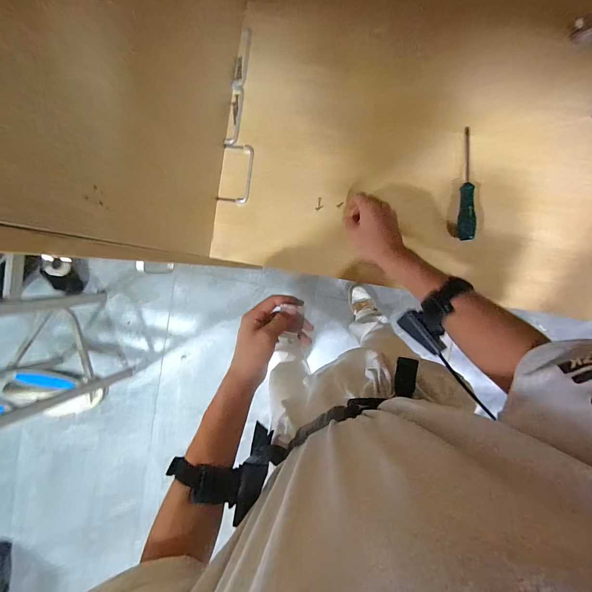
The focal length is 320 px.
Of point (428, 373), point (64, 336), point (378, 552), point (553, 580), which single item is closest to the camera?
point (553, 580)

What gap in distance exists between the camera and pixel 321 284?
4.363ft

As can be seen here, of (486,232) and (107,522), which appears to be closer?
(486,232)

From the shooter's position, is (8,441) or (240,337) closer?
(240,337)

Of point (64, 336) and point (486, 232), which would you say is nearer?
point (486, 232)

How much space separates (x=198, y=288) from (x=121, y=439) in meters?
0.783

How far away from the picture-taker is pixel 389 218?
475 millimetres

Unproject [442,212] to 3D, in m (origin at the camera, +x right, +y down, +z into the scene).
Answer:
(0.260, -0.150, 0.572)

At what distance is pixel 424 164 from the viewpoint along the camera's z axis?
56.7 cm

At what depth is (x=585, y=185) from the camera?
1.824 ft

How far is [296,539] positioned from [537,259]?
0.601 m

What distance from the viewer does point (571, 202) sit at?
56.3 centimetres

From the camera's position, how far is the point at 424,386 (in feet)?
1.607

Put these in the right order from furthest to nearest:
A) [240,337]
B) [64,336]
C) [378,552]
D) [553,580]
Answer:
[64,336] → [240,337] → [378,552] → [553,580]

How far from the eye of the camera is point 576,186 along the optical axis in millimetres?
561

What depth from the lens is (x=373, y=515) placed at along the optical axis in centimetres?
21.7

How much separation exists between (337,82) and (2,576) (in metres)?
2.316

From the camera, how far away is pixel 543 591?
0.140 meters

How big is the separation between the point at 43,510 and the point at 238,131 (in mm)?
1911

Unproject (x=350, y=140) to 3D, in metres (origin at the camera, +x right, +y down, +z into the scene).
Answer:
(0.098, -0.278, 0.575)

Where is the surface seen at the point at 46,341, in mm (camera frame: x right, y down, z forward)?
(-1023, 185, 1317)

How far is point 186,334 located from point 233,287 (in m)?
0.295

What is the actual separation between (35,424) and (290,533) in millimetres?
1680
